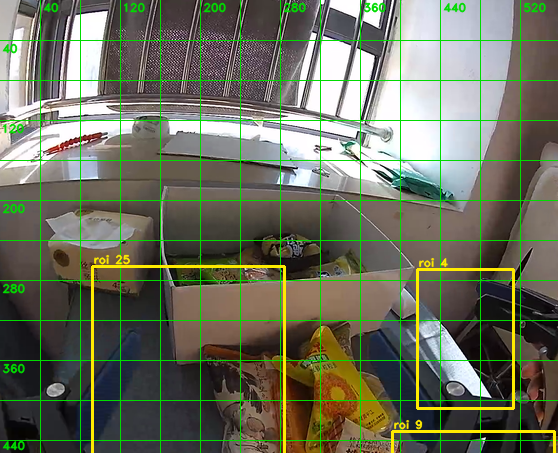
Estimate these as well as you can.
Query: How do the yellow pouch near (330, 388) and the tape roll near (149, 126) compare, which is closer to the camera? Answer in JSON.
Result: {"estimate": "yellow pouch"}
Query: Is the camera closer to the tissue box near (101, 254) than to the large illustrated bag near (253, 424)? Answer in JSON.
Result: {"estimate": false}
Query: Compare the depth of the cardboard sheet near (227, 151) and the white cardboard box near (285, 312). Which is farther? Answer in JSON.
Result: {"estimate": "cardboard sheet"}
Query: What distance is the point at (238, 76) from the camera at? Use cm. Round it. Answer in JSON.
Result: {"estimate_cm": 74}
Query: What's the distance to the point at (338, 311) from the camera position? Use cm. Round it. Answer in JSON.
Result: {"estimate_cm": 30}
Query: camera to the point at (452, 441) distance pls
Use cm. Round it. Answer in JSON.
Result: {"estimate_cm": 4}
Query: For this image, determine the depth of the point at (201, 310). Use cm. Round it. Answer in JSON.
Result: {"estimate_cm": 22}
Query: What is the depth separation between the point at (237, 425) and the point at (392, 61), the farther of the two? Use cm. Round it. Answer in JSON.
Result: {"estimate_cm": 72}
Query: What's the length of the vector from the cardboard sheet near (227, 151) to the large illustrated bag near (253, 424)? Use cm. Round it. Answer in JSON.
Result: {"estimate_cm": 50}
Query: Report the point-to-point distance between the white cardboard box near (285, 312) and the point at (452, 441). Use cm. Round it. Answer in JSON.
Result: {"estimate_cm": 23}
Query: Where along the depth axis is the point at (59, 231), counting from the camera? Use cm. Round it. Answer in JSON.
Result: {"estimate_cm": 25}
